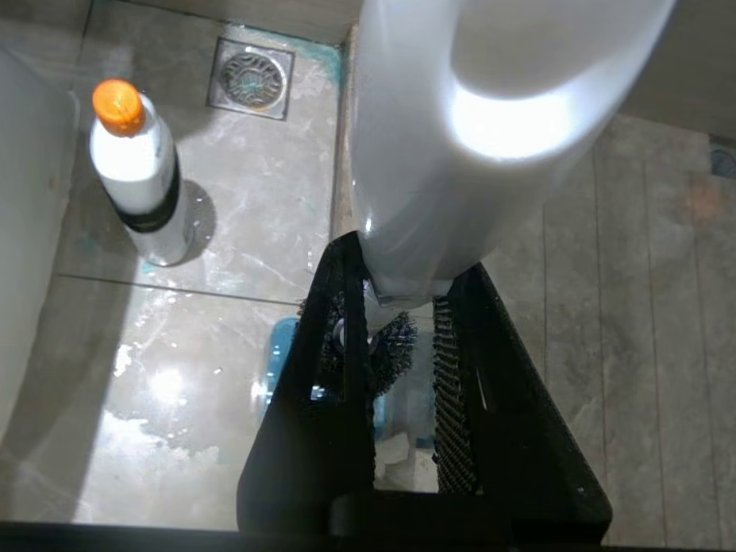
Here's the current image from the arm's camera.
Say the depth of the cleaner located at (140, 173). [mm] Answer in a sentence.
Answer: It's about 377 millimeters away.
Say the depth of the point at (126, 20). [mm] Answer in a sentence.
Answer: It's about 640 millimeters away.
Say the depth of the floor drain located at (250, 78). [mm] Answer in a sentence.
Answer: It's about 669 millimeters away.
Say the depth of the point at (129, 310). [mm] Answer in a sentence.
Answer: It's about 569 millimeters away.
